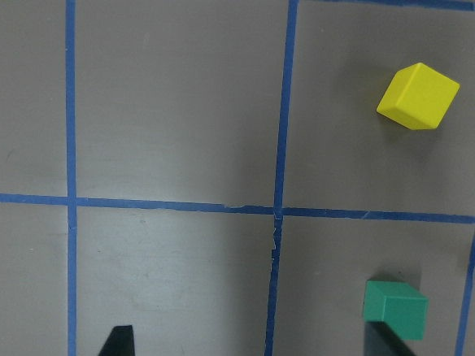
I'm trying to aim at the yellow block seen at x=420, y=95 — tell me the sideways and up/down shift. 0.191 m right, 0.134 m up.
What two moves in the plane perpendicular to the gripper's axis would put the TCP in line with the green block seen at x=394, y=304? 0.180 m right, 0.088 m down.
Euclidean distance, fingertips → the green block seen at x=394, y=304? 0.316 m.
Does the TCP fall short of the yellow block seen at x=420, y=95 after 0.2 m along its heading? Yes.
